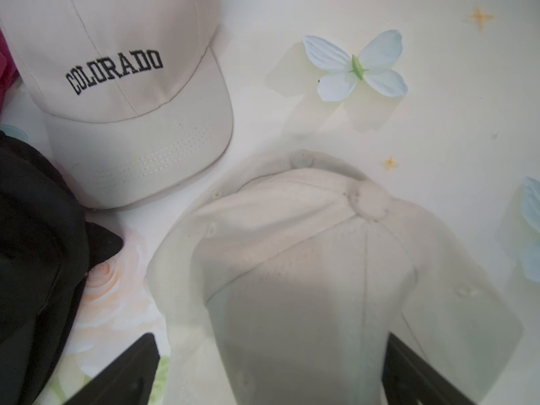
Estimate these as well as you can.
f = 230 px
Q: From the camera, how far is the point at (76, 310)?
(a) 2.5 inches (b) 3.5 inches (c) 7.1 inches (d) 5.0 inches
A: c
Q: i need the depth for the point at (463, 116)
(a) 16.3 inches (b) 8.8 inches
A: b
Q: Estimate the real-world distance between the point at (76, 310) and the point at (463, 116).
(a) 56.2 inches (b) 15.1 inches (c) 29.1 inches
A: b
